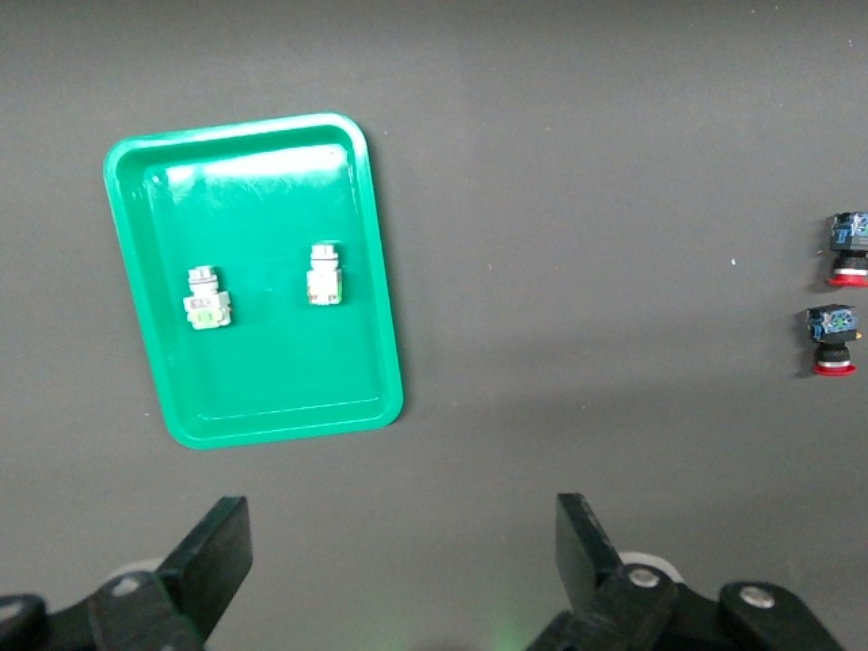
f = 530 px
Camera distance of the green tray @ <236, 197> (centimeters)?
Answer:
Roughly 55.1 cm from the viewpoint.
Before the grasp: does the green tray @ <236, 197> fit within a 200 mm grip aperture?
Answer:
no
